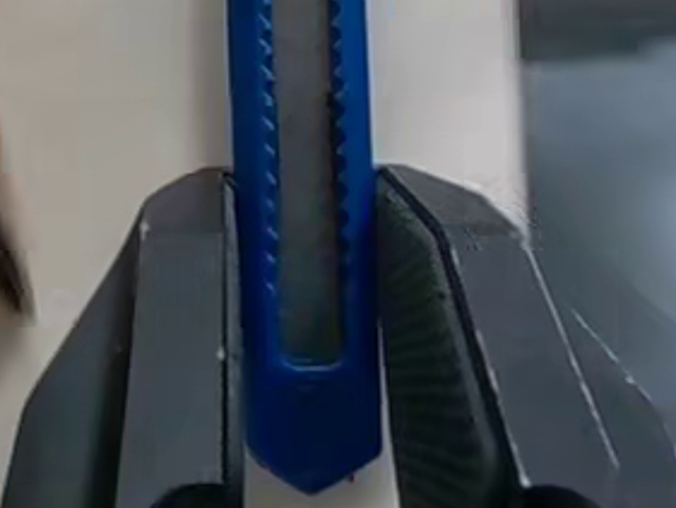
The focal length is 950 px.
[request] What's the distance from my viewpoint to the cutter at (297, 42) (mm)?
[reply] About 100 mm.
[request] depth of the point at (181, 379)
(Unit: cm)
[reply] About 6.6 cm.
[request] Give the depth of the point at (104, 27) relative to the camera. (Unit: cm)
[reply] About 10.9 cm.
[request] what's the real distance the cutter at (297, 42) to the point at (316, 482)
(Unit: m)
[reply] About 0.045 m.
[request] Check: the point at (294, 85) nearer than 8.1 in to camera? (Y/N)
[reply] Y.
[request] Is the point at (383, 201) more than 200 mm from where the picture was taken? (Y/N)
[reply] N.
